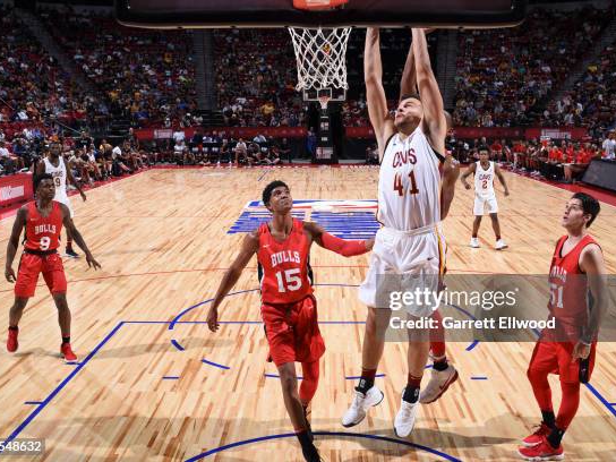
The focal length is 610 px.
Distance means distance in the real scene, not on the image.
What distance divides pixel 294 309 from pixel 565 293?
1.67 meters

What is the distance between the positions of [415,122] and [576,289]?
1416 millimetres

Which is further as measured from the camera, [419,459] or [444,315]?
[444,315]

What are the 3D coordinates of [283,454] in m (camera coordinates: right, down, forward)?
(-0.15, 1.41, 3.85)

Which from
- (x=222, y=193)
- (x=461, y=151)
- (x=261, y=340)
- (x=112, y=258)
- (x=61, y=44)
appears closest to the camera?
(x=261, y=340)

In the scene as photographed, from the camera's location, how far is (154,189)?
1728 centimetres

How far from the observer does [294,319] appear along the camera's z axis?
3.83 metres

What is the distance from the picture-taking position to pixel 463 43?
29477 millimetres

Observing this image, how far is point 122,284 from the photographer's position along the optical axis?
7.89 m

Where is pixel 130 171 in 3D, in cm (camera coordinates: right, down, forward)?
(-637, -214, 2194)

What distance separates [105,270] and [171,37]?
952 inches

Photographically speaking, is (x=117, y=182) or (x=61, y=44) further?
(x=61, y=44)

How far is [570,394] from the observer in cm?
364

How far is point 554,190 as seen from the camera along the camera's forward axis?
16.7 metres

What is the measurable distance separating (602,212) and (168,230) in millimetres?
9068

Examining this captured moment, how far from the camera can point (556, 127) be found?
24.3 m

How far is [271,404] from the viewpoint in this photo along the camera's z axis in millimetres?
4554

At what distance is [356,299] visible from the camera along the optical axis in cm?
718

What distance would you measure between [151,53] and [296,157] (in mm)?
10045

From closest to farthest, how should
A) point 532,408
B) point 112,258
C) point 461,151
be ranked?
point 532,408, point 112,258, point 461,151

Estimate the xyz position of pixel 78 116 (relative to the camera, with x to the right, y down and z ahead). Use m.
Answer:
(-9.02, -4.52, 24.02)

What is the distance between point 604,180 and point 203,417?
15.0 m

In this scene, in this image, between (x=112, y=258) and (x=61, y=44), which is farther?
(x=61, y=44)
